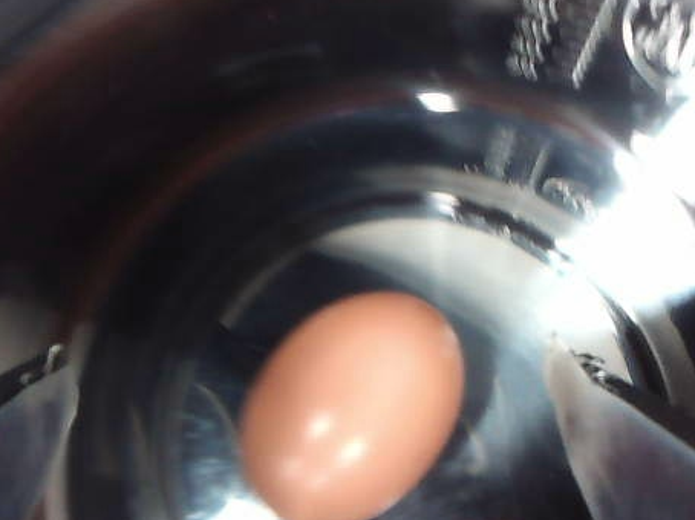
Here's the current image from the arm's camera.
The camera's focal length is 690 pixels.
Could you tell me whether the smooth brown egg at pixel (351, 407) would fit into a gap 4 centimetres wide? Answer yes or no.
Answer: No.
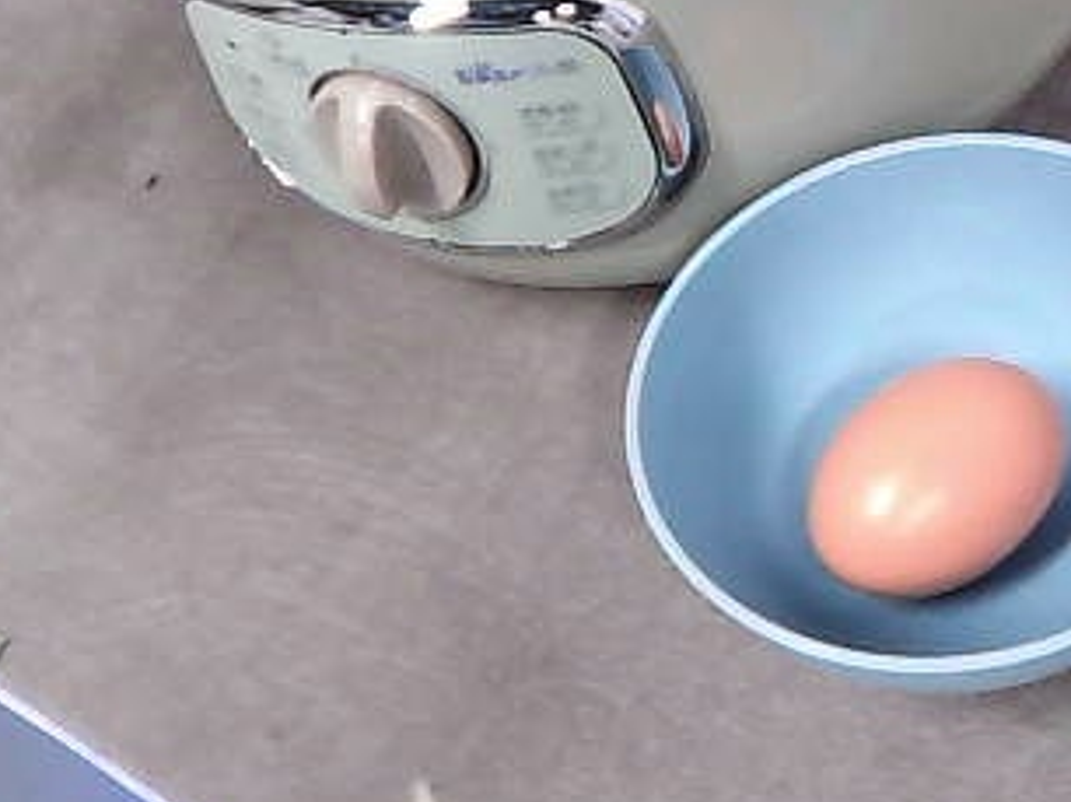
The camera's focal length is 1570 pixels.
Could you tell me whether the brown egg at pixel (932, 481) would fit into a gap 11 centimetres wide? Answer yes or no.
Answer: Yes.
